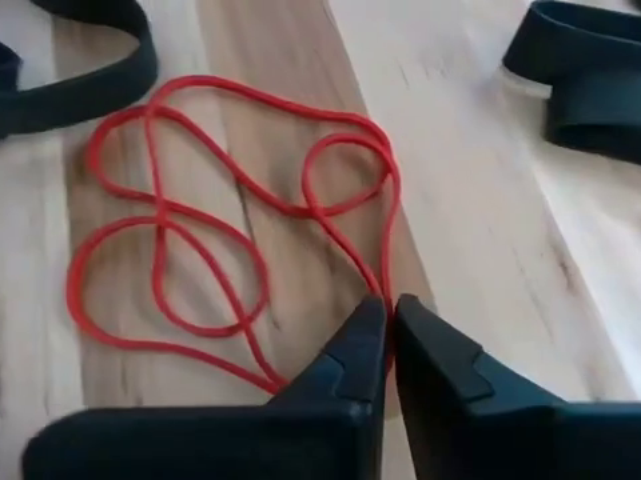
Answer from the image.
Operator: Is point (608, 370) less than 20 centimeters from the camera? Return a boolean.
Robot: True
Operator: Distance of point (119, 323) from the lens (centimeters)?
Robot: 10.8 centimeters
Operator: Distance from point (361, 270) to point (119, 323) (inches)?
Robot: 2.4 inches
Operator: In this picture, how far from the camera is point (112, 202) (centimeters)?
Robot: 11.9 centimeters
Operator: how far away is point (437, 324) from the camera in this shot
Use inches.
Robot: 3.3 inches
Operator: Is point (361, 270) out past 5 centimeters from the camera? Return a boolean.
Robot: True
